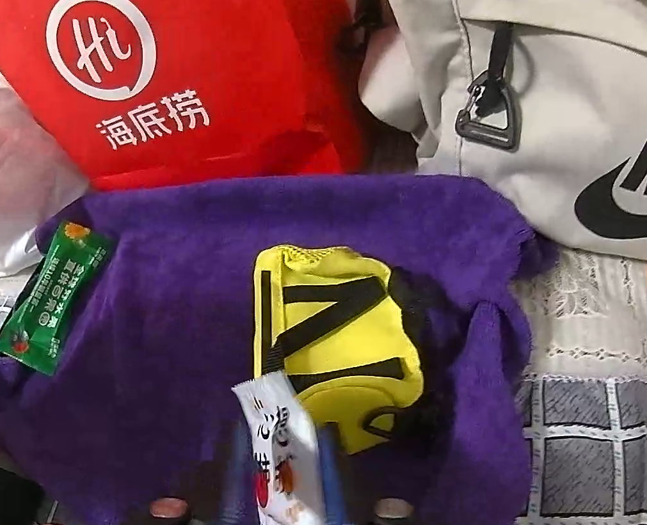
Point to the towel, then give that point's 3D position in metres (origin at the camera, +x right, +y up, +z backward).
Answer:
(157, 383), at (-0.094, -0.067, -0.201)

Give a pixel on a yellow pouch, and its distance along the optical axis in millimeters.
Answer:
(336,339), 180 millimeters

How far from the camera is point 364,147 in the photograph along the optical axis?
271 millimetres

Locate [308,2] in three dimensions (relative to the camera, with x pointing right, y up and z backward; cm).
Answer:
(-0.3, 14.6, -18.5)

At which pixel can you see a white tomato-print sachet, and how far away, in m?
(281,460), 0.108 m

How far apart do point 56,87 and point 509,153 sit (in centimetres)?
28.6

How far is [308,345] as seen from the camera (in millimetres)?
177

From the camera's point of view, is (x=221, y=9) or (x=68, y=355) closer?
(x=221, y=9)

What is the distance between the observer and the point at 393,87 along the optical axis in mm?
207

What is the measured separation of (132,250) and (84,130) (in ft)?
0.346

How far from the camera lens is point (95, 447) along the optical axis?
180 mm

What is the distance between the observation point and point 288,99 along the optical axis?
0.205m

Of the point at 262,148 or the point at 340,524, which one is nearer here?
the point at 340,524

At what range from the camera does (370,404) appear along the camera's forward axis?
144 mm

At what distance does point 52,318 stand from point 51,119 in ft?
0.521

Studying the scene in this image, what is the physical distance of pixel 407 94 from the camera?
0.672 ft

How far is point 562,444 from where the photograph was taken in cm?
13.4

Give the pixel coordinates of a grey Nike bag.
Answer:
(592, 89)

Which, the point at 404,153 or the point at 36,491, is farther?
the point at 404,153

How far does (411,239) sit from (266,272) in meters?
0.078

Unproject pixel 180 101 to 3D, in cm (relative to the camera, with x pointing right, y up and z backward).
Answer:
(-8.3, 10.1, -21.5)
